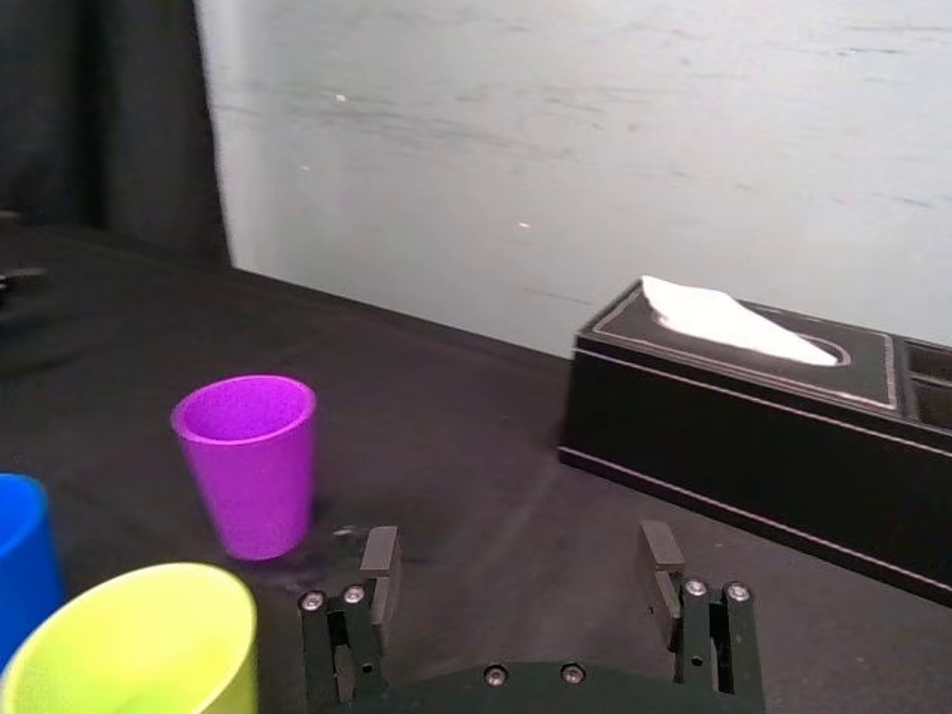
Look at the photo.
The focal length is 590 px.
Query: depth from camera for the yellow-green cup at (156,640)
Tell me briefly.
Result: 19.7 cm.
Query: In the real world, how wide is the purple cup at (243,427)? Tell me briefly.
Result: About 5.7 cm.
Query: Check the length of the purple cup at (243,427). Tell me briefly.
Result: Somewhere around 9.3 cm.
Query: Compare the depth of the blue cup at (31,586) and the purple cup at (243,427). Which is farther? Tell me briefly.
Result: It would be the purple cup.
